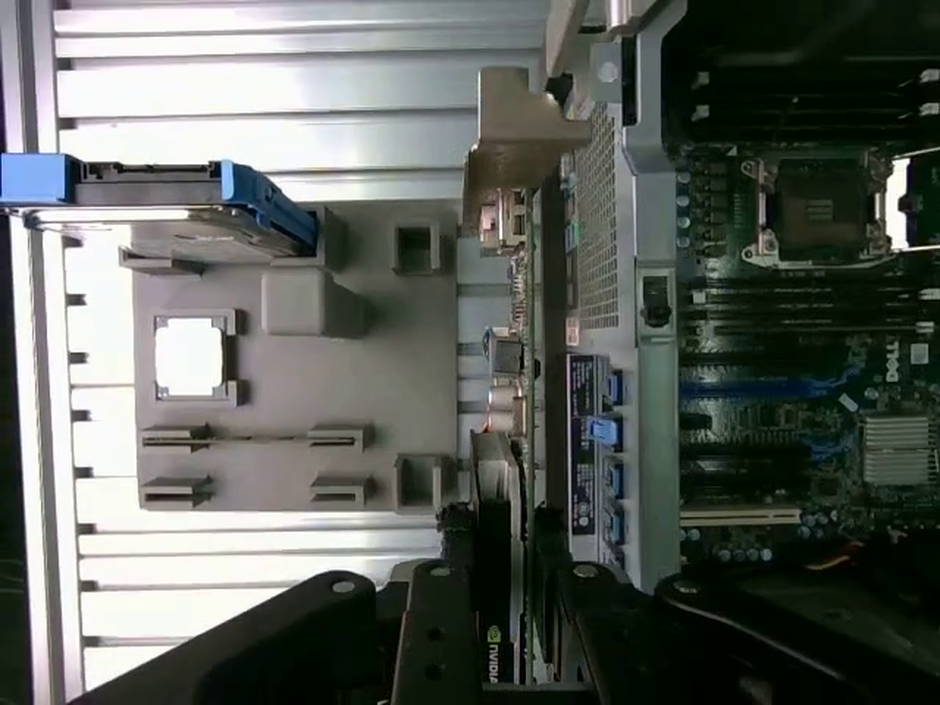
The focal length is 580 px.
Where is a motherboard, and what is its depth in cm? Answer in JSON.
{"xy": [811, 304], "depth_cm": 37.3}
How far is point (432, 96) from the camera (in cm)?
38.9
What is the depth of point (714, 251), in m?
0.370
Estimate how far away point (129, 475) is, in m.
0.402
